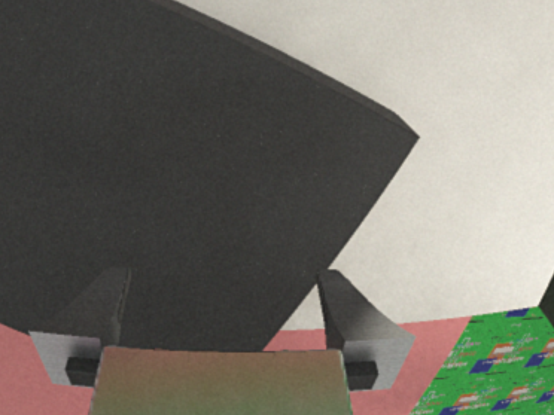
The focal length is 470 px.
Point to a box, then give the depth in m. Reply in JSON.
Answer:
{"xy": [119, 152], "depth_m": 0.175}

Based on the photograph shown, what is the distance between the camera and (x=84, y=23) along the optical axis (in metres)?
0.15

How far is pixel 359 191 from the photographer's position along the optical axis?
199 millimetres

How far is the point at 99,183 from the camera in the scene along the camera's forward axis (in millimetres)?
181

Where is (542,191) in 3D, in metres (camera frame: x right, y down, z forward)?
(0.163, -0.006, 0.256)

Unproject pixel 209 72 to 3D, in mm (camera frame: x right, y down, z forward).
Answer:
(-24, -49, 163)

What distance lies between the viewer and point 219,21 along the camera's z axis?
0.18 meters

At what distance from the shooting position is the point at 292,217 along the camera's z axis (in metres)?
0.20

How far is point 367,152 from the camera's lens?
0.622 feet

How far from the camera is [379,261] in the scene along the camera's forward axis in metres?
0.26

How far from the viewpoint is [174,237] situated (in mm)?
199
